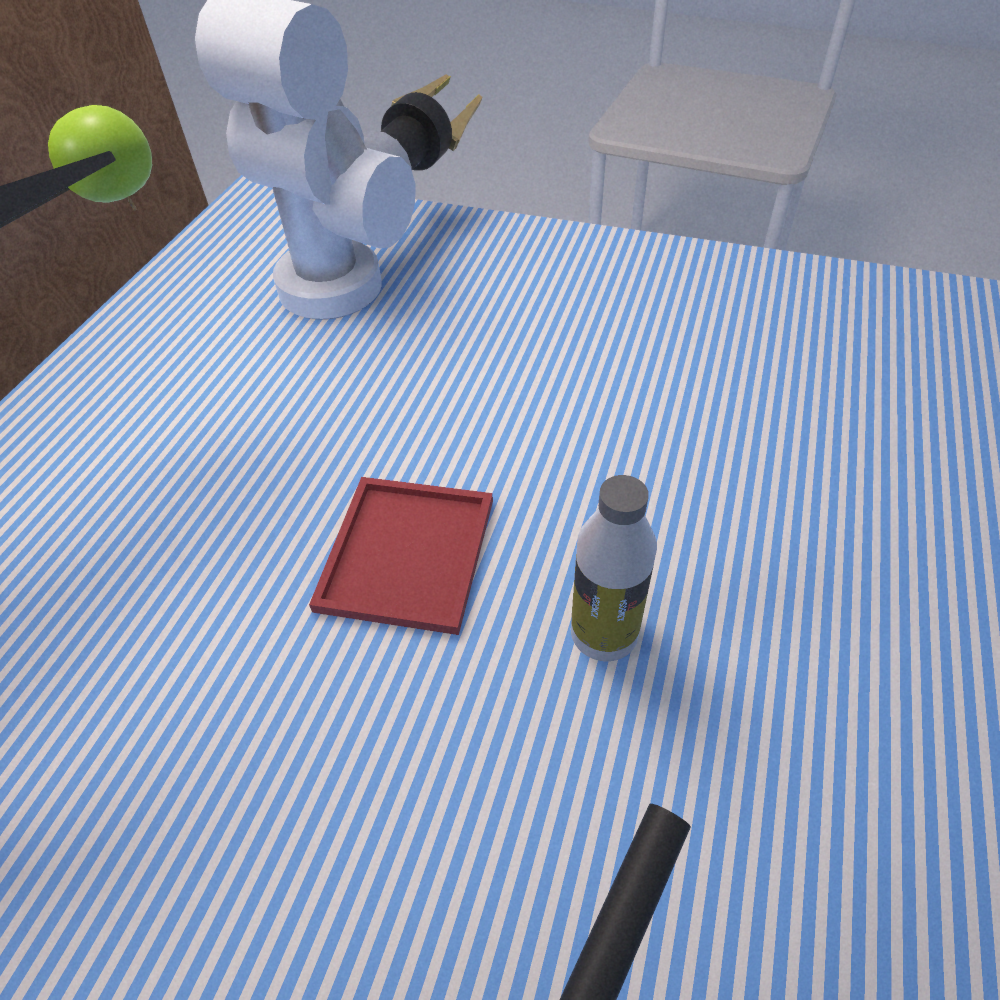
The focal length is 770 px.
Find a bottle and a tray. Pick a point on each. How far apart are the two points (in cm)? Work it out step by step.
Bottle: pixel (613, 571), depth ≈ 49.4 cm
Tray: pixel (405, 555), depth ≈ 64.9 cm
Offset in the image plane ≈ 15.3 cm
Depth offset = 64.9 - 49.4 = 15.5 cm
Total distance = √(offset in the image plane² + depth offset²) = √(15.3² + 15.5²) = 21.8 cm
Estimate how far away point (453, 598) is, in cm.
62.0
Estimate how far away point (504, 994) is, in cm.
44.7
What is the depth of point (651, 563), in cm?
50.3
